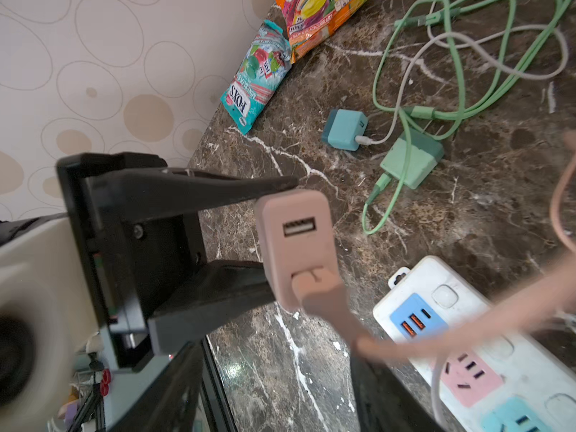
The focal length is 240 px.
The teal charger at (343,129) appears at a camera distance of 30 centimeters.
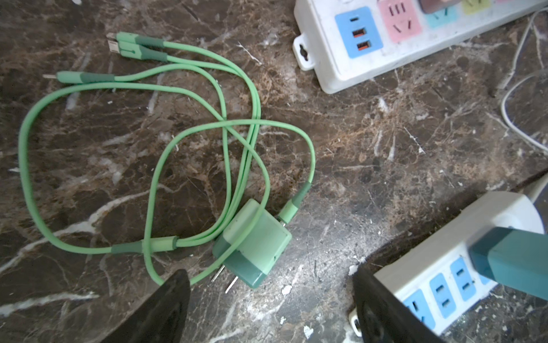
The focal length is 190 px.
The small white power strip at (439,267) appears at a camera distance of 16 centimeters.
